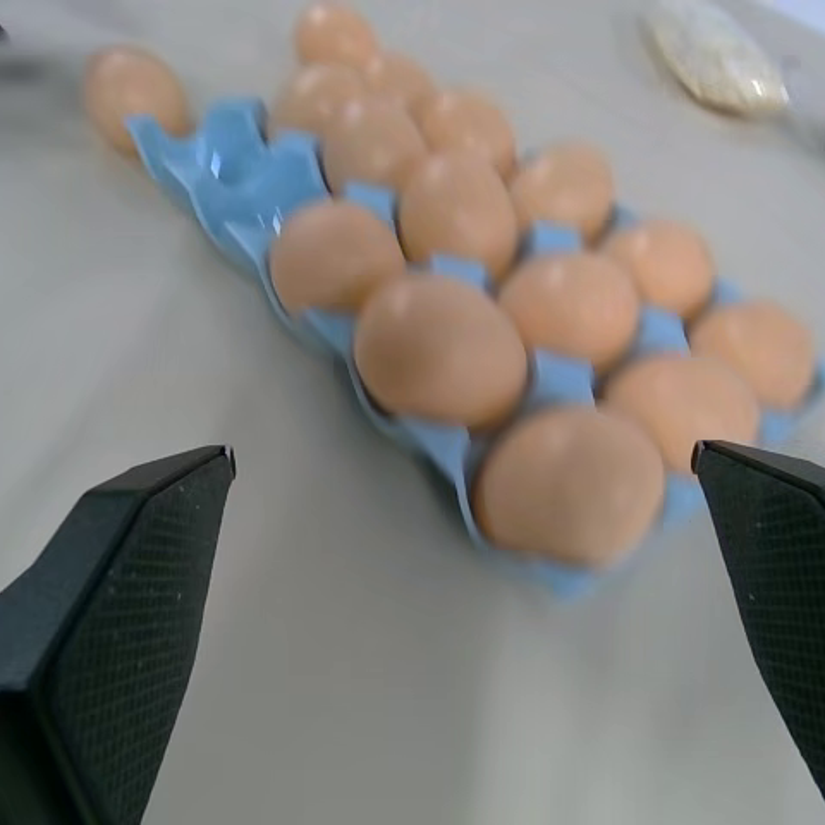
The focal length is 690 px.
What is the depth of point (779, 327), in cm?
21.3
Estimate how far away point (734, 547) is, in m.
0.093
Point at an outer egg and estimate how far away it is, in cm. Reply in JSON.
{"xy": [686, 399], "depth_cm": 18.5}
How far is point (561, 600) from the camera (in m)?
0.180
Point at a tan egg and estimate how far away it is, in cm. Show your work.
Pixel: (571, 482)
Endpoints: (487, 457), (657, 514)
Size in pixels = √((657 − 487)² + (514 − 457)²) = 179 px
True size ≈ 4.3 cm
Distance = focal length × true size / size in pixels = 690 × 4.3 / 179 = 16.6 cm
